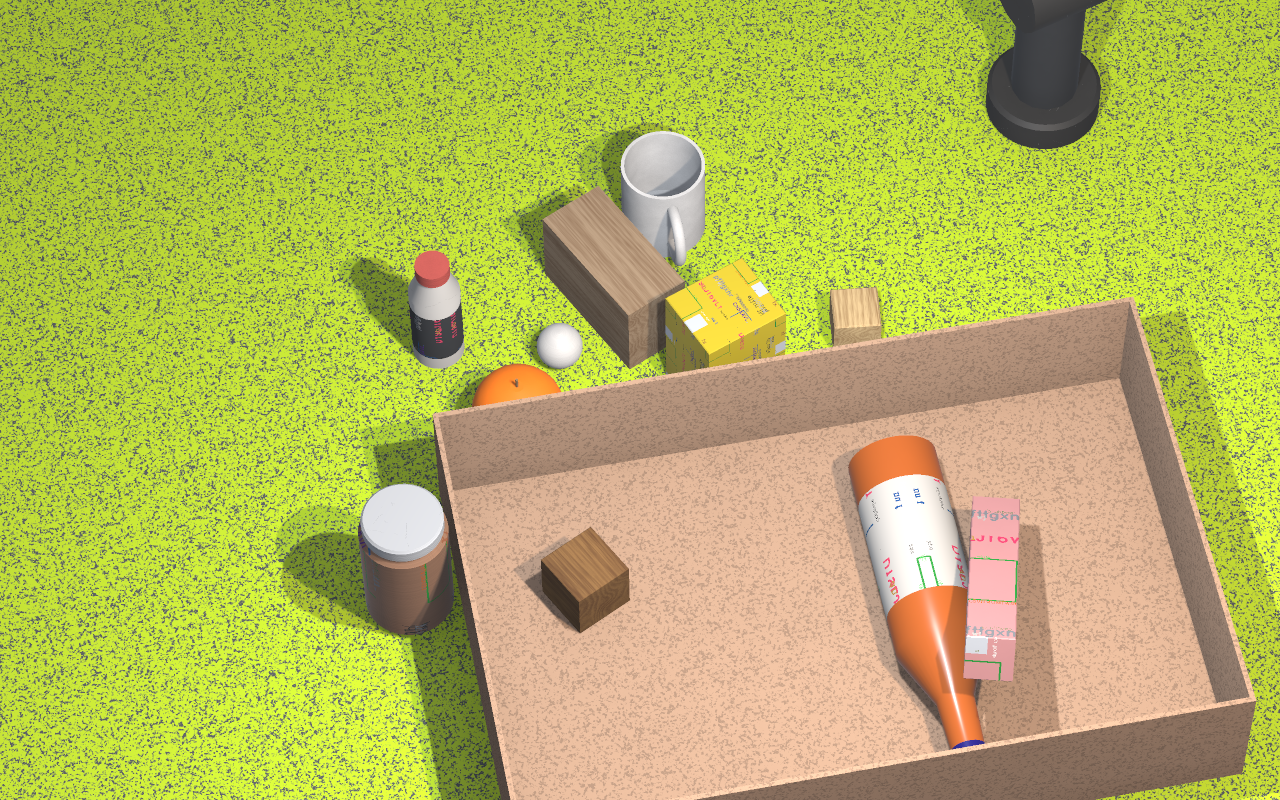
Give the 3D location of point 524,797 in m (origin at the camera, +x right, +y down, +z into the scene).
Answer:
(-0.094, 0.325, 3.892)

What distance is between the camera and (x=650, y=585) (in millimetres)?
4001

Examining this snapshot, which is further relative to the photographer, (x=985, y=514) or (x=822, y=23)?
(x=822, y=23)

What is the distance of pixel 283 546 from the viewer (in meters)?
4.030

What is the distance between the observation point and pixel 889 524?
395.0cm

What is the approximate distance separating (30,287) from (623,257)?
53.0cm

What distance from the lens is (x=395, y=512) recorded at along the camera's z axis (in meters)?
3.892

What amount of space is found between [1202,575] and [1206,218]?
43.1 centimetres

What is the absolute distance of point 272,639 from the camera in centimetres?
398.0

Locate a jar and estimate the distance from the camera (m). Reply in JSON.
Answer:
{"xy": [406, 559], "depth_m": 3.879}

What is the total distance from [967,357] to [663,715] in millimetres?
407

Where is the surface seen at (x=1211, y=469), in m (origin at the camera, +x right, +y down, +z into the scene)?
(0.488, 0.059, 4.062)

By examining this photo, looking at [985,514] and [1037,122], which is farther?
[1037,122]

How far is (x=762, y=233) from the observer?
13.790ft

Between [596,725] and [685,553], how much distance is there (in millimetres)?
182

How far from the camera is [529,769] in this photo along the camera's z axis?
390.6 cm

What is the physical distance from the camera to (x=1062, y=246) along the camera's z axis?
4.192 metres
